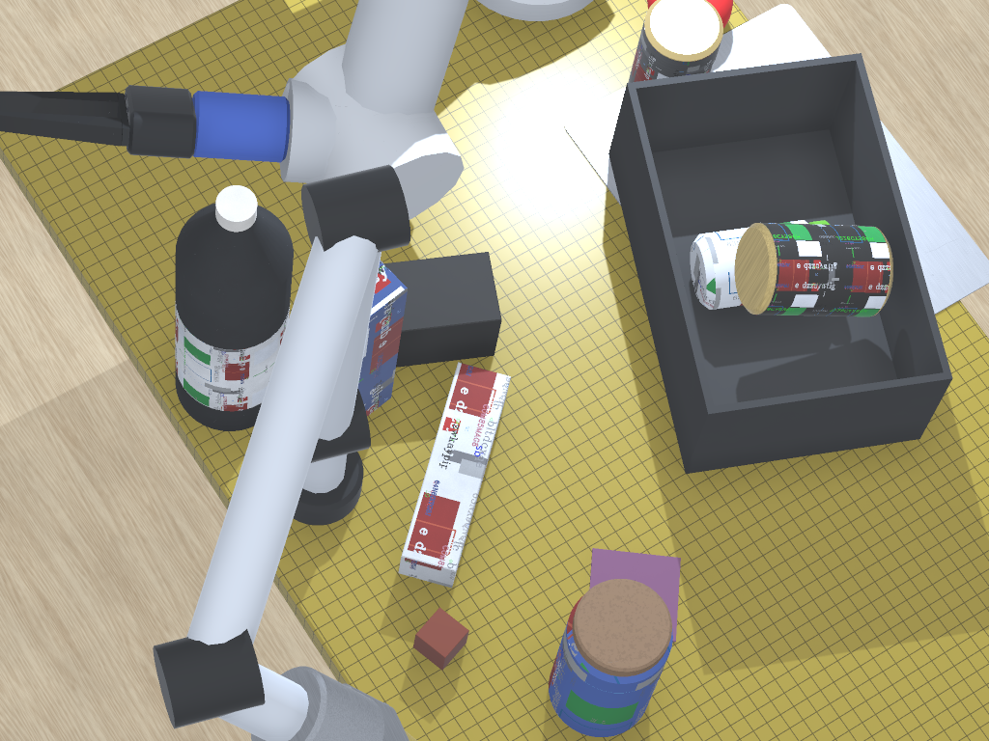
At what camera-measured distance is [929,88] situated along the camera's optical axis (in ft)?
11.854

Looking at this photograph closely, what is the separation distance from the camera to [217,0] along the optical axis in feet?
11.726

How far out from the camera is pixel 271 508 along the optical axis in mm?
1991

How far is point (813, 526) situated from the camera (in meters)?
2.536

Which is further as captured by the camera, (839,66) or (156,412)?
(156,412)

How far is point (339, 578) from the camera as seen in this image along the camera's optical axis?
97.60 inches

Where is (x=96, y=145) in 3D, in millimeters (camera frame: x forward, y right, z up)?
(2622, -334, 189)

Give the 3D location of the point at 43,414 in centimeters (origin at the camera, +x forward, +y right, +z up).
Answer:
(333.9, -48.1, -4.7)

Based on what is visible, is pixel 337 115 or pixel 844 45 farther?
pixel 844 45

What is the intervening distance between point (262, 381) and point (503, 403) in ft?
0.674

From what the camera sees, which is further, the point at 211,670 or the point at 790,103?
the point at 790,103

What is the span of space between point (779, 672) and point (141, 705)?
0.946 metres

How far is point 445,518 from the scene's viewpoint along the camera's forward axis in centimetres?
246.8

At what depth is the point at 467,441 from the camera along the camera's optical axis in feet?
8.193

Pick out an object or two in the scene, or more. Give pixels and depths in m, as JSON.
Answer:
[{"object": "cube", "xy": [440, 639], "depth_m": 2.434}]

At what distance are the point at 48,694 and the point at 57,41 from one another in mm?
776

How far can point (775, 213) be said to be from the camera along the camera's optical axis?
2.649 m

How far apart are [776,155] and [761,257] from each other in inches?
8.19
